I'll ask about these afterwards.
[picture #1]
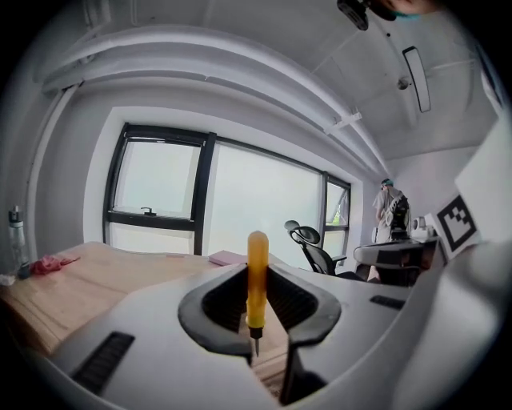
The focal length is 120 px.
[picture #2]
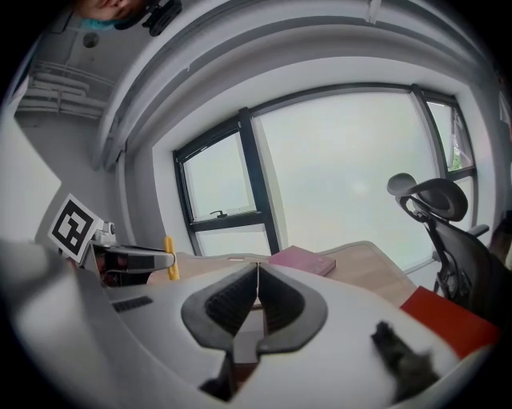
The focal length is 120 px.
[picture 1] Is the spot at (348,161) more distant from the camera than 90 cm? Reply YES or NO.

YES

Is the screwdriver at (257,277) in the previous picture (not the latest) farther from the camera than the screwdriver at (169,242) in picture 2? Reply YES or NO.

NO

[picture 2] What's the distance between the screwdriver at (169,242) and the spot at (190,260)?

70.7 cm

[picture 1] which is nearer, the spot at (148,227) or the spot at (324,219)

the spot at (148,227)

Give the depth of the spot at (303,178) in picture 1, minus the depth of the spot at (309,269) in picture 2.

127.3 cm

